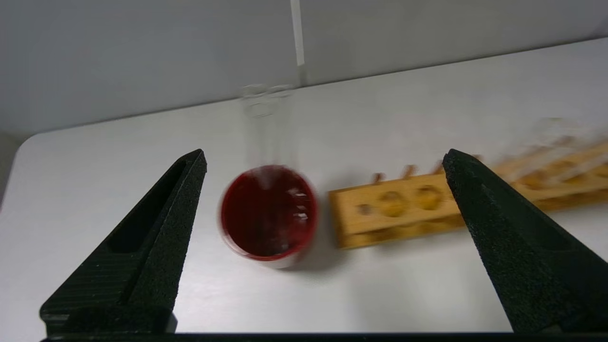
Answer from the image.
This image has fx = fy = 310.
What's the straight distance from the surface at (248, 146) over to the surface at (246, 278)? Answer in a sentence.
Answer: As the crow flies, the surface at (248, 146) to the surface at (246, 278) is 15.6 cm.
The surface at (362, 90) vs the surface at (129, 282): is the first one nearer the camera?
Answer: no
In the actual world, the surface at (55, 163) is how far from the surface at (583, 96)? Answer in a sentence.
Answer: Between the surface at (55, 163) and the surface at (583, 96), the distance is 67.5 cm.
